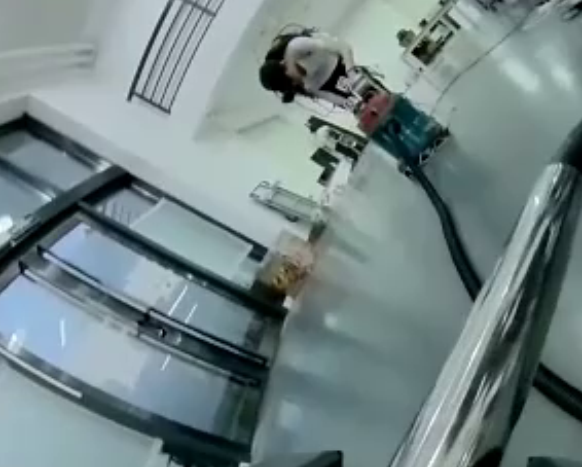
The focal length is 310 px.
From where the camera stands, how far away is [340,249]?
2.61m

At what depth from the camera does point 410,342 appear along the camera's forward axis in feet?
2.70

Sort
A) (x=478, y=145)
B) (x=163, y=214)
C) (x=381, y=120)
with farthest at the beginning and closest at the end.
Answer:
(x=163, y=214)
(x=381, y=120)
(x=478, y=145)

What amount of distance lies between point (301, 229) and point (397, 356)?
3824 millimetres

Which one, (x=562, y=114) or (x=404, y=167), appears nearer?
(x=562, y=114)

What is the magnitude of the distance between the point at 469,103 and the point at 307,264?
2426 millimetres

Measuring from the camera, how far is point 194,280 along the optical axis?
3390 millimetres

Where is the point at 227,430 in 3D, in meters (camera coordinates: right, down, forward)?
(-0.599, 1.462, 2.238)

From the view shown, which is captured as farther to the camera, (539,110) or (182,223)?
(182,223)

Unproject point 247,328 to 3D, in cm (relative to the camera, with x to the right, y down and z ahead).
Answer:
(-46.4, 92.2, 318.9)

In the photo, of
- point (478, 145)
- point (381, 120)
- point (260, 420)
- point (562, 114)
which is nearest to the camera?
point (562, 114)

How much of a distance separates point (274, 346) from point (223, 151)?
3.38 meters

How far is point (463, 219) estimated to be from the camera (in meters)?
0.92

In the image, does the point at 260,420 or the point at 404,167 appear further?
the point at 260,420

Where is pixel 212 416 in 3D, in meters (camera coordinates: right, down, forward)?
(-0.703, 1.361, 2.303)

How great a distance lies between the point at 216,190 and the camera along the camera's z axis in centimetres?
436.6

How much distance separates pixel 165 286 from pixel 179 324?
1.579 ft

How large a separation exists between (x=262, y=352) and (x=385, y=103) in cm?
242.2

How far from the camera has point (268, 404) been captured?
89.19 inches

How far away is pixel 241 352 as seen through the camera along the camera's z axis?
2.85m

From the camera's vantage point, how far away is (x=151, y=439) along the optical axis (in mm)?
1994

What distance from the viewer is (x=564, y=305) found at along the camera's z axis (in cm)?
38.2

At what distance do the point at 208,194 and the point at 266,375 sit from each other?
2367mm
